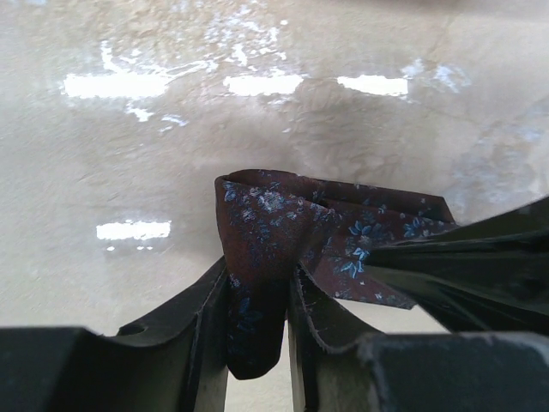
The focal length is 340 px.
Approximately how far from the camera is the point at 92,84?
0.163 m

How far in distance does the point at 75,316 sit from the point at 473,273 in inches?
8.12

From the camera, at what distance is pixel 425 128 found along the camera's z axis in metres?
0.203

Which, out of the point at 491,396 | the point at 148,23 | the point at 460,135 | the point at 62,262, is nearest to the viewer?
the point at 491,396

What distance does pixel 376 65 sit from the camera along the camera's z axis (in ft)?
0.613

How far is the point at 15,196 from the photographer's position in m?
0.170

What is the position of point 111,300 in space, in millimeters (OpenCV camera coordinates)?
(-98, 54, 194)

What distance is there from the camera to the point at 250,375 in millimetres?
120

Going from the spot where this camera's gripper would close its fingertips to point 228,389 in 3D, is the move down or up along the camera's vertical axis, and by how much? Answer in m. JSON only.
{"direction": "down", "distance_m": 0.099}

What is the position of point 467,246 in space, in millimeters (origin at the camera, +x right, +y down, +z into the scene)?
(72, 15, 127)

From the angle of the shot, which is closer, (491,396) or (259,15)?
(491,396)

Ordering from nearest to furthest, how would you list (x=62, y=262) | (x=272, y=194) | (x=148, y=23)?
(x=272, y=194) < (x=148, y=23) < (x=62, y=262)

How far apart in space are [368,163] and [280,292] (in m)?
0.115

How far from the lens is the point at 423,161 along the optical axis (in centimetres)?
20.8

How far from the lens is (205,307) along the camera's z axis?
8.8cm

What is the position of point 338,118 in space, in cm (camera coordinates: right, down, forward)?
(3.3, -5.2, 19.1)

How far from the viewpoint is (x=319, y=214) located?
12.1 centimetres

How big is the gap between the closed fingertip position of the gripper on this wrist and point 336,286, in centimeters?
7.0

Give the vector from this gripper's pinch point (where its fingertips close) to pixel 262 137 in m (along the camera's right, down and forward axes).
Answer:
(-0.002, -0.064, 0.037)

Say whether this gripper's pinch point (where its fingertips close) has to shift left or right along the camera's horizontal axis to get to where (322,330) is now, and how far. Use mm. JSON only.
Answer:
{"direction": "right", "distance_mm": 17}

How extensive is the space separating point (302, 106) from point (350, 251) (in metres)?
0.088

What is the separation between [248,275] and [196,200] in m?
0.089

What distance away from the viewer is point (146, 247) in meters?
0.190

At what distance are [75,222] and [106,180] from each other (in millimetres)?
29

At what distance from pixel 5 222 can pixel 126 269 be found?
0.064 m

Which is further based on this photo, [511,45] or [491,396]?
[511,45]

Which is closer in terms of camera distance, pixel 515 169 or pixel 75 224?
pixel 75 224
